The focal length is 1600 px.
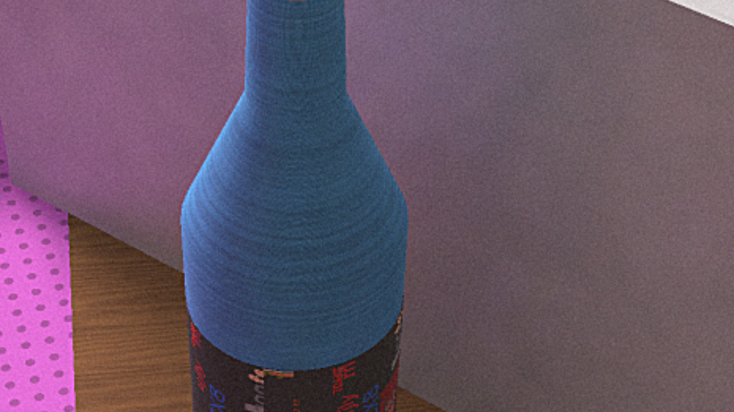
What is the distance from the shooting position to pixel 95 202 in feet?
2.588

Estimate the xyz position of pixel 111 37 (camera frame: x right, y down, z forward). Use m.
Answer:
(-0.111, -0.073, 0.706)

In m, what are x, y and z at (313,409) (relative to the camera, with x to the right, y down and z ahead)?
(-0.018, 0.070, 0.552)

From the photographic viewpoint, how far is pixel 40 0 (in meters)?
0.721

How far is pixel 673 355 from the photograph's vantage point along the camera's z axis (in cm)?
61.5

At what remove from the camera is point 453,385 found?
27.81 inches

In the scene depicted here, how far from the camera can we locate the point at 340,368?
542 mm

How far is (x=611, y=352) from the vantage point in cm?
63.4

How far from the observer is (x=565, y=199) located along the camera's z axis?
0.601 metres

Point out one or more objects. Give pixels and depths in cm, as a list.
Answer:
- bottle (294, 292): 51.2 cm

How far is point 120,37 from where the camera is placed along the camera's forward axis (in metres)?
0.702
